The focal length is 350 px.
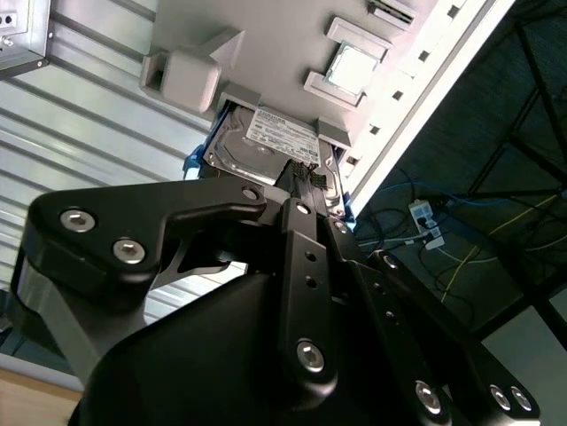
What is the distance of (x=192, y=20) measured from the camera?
1.007 ft

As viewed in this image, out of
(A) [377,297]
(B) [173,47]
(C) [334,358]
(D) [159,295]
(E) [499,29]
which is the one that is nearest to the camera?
(C) [334,358]

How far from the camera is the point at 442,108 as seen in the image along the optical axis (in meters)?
1.12

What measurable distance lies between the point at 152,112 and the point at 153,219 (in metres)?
0.31

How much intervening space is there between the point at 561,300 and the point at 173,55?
1630 millimetres

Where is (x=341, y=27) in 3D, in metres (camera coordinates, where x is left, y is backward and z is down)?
(-0.050, -0.293, -0.155)

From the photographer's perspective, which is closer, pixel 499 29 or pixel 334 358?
pixel 334 358

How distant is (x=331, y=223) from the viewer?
12.8 centimetres

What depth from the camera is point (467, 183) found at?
1.25 metres

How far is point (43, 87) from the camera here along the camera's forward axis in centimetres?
35.0

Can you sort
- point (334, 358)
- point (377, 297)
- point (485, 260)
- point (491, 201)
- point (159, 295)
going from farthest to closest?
point (485, 260) > point (491, 201) > point (159, 295) > point (377, 297) > point (334, 358)

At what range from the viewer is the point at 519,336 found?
4.938ft

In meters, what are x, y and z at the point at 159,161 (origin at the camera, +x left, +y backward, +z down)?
(0.136, -0.388, -0.056)

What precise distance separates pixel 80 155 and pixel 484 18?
0.42 metres

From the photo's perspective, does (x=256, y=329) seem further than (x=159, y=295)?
No

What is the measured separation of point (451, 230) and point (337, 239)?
4.517 feet

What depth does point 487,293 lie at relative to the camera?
5.060ft

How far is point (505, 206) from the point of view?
51.25 inches

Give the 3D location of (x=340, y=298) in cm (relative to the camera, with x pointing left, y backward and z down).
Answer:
(-1.7, -10.1, 2.5)

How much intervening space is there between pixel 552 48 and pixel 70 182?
1287 millimetres

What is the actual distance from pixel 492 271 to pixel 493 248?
0.546 ft

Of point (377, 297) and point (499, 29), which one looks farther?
point (499, 29)

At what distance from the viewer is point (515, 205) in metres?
1.30
